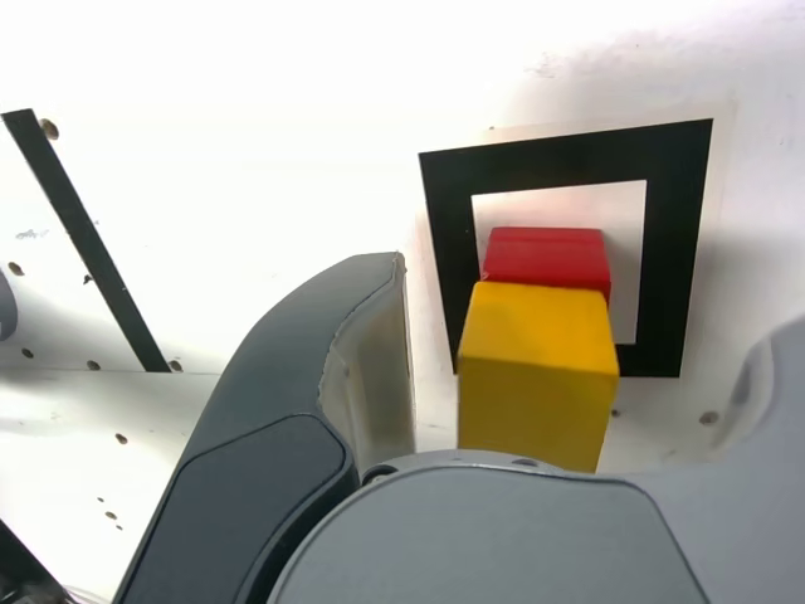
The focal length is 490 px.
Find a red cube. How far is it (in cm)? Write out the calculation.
Pixel: (523, 254)
Edges: (488, 245), (608, 267)
Apparent size = √((608 − 488)² + (267 − 245)²) = 122 px
Actual size ≈ 4.1 cm
Depth = focal length × actual size / apparent size = 490 × 4.1 / 122 = 16.5 cm
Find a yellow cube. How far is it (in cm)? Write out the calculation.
Pixel: (537, 361)
Edges: (459, 358), (616, 386)
Apparent size = √((616 − 459)² + (386 − 358)²) = 159 px
Actual size ≈ 4.0 cm
Depth = focal length × actual size / apparent size = 490 × 4.0 / 159 = 12.3 cm
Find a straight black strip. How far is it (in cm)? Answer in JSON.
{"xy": [45, 166], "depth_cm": 23.2}
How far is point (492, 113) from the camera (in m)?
0.170
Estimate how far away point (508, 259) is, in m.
0.166
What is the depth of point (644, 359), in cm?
20.5
